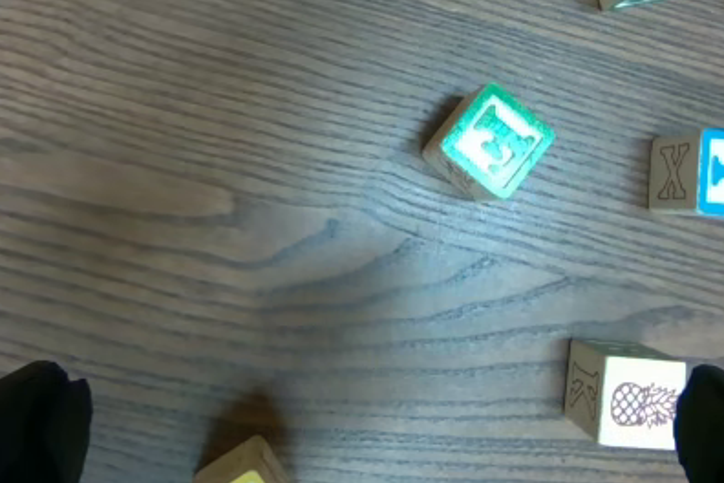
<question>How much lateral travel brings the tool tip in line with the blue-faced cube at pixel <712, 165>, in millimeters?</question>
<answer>124 mm right.</answer>
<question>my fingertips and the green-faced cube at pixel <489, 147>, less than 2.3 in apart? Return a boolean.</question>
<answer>False</answer>
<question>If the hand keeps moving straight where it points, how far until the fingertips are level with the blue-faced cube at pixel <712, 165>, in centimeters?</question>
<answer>12.1 cm.</answer>
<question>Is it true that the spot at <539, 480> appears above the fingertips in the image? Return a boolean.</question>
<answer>False.</answer>
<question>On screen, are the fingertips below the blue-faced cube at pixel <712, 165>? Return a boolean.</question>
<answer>True.</answer>
